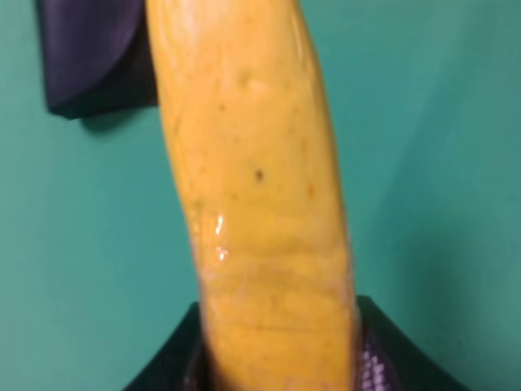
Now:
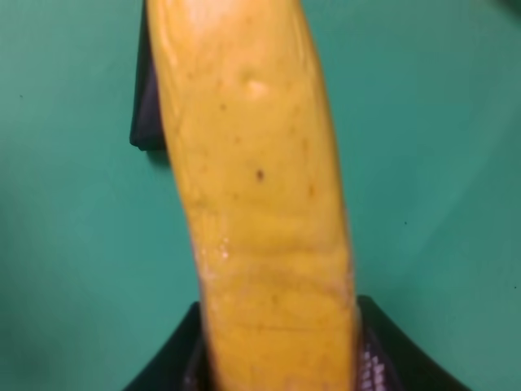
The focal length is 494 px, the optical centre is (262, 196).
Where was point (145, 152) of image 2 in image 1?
[76, 121]
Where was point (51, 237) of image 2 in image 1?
[5, 230]
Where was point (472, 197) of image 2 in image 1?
[442, 105]
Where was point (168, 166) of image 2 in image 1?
[105, 134]
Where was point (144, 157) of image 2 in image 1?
[76, 127]
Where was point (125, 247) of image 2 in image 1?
[79, 228]
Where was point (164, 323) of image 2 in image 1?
[134, 300]
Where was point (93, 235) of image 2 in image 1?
[44, 220]
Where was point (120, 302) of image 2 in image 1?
[86, 285]
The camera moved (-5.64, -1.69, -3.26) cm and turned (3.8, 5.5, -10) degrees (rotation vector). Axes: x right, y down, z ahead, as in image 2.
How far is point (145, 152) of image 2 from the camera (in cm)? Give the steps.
In image 1: (76, 121)
Lens distortion: small
Without the rotation = (76, 121) rotated by (-3.8, -5.5, 10) degrees = (36, 116)
Disparity in x = 36 - 145 = -109 px
Pixels from centre = 36 - 262 = -226 px
Depth = (focal length * move right - pixels from centre * move ahead) / disparity = (494 * (-5.64) - (-226) * (-3.26)) / (-109) = (-2786.16 - 736.76) / (-109) = -3522.92 / (-109) = 32.3 cm
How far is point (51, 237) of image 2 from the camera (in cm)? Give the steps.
In image 1: (5, 230)
Lens distortion: small
Without the rotation = (5, 230) rotated by (-3.8, -5.5, 10) degrees = (-65, 213)
Disparity in x = -65 - 51 = -116 px
Pixels from centre = -65 - 262 = -327 px
Depth = (focal length * move right - pixels from centre * move ahead) / disparity = (494 * (-5.64) - (-327) * (-3.26)) / (-116) = (-2786.16 - 1066.02) / (-116) = -3852.18 / (-116) = 33.2 cm
